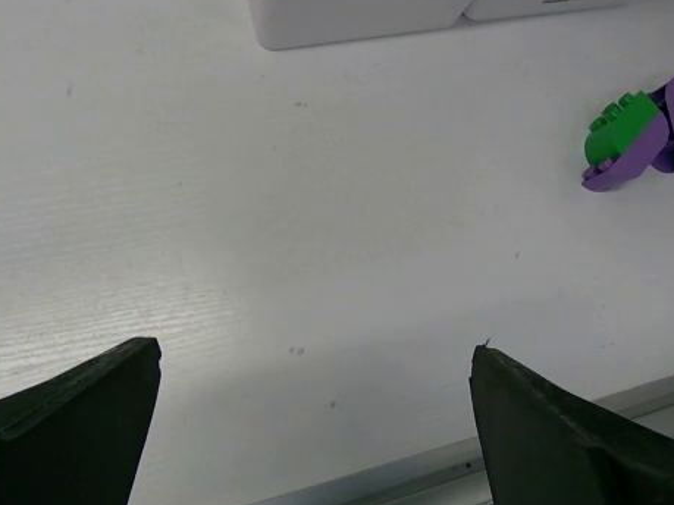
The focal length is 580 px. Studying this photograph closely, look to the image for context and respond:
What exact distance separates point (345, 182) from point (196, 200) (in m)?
0.097

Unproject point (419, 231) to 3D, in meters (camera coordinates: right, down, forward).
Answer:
(0.055, -0.014, 0.386)

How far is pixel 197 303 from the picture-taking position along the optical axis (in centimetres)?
35.1

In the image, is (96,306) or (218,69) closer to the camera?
(96,306)

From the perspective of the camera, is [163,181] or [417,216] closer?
[163,181]

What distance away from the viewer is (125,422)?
0.415 ft

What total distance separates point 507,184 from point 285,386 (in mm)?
206

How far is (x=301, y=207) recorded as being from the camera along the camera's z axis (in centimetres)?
37.4

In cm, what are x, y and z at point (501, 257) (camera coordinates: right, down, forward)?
(11.2, 0.4, 39.5)

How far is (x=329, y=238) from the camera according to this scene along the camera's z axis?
0.374 metres

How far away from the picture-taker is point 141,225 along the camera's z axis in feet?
1.156

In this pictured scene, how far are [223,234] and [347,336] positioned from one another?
0.331 feet

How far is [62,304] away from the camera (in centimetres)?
33.6

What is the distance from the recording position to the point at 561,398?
102mm

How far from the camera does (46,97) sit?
1.164 feet

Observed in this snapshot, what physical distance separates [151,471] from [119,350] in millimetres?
229

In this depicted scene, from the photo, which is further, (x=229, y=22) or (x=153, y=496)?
(x=229, y=22)
